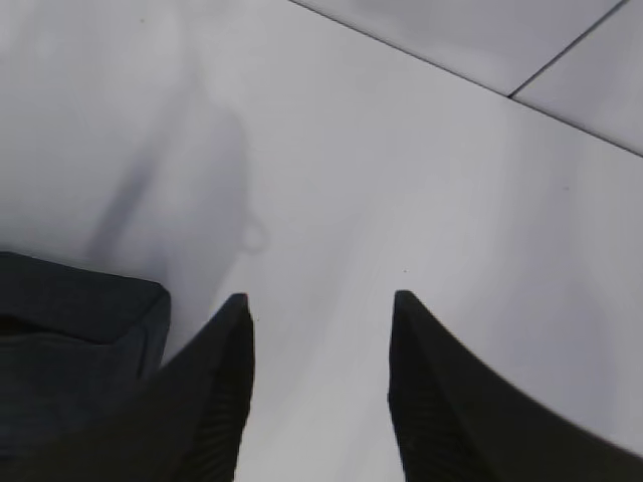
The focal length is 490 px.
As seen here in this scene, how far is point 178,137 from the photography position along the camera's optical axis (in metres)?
0.374

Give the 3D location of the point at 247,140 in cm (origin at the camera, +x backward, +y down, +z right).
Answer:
(-37.7, -6.3, -5.8)

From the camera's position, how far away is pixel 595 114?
1.225 feet

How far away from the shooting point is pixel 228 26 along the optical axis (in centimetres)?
38.9

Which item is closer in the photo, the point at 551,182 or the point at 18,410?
the point at 18,410

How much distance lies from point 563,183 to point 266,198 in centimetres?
23.1

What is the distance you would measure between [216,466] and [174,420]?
1.9cm

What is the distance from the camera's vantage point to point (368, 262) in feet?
1.215

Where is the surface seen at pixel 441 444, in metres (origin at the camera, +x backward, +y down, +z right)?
(-0.076, 0.034, 0.018)

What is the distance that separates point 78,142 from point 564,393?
0.405 metres

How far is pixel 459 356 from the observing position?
0.288ft

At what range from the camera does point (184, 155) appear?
373 mm

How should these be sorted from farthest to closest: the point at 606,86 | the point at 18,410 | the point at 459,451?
the point at 606,86 → the point at 18,410 → the point at 459,451

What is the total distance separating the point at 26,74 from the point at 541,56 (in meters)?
0.373

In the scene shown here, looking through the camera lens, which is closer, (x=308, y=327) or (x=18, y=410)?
(x=18, y=410)

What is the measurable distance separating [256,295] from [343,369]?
0.083 meters

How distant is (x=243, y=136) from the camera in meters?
0.377

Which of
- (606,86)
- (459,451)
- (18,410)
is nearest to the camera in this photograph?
(459,451)

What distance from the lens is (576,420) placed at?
0.365m

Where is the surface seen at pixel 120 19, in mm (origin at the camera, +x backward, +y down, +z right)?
(-385, -157, -158)

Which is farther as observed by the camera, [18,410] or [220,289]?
[220,289]

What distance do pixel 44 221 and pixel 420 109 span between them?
0.294 metres

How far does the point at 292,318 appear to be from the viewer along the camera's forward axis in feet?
1.188
